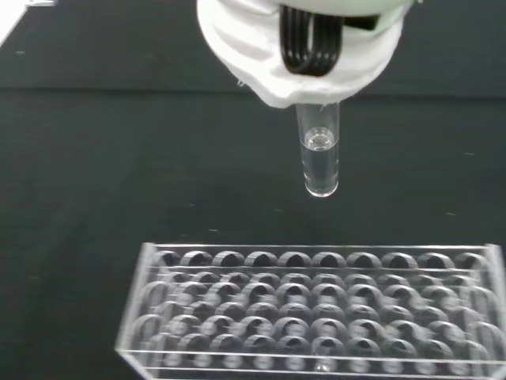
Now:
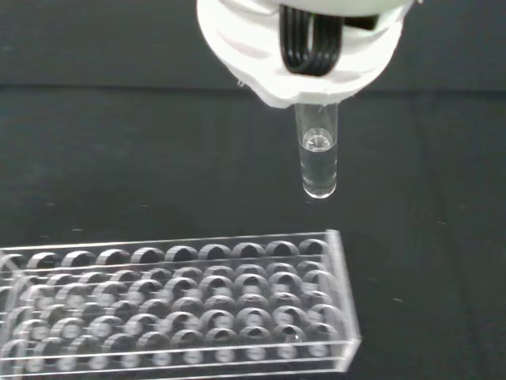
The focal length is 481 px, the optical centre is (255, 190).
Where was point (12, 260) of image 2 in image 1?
[164, 256]
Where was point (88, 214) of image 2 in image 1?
[225, 216]
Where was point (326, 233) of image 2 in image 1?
[484, 248]
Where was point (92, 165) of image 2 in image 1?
[227, 169]
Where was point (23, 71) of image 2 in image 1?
[158, 78]
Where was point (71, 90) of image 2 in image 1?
[204, 96]
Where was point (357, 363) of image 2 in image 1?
out of view
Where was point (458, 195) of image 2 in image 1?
out of view
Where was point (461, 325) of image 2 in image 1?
out of view
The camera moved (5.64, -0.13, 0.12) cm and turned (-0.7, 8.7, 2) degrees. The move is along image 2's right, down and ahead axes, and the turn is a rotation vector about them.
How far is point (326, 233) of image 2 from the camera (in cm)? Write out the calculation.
Match in image 1: (484, 248)
Lens distortion: small
Without the rotation = (484, 248) rotated by (0.7, -8.7, -2) degrees = (401, 233)
Shift in x = 401 - 326 = 75 px
Pixels from centre = 401 - 255 = 146 px
Depth = (focal length * move right - pixels from centre * move ahead) / shift = (481 * 5.64 - 146 * 0.12) / 75 = (2712.84 - 17.52) / 75 = 2695.32 / 75 = 35.9 cm
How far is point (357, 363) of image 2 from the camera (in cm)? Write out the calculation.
Match in image 1: out of view, so can't triangulate
Depth by eye ~ 36.8 cm
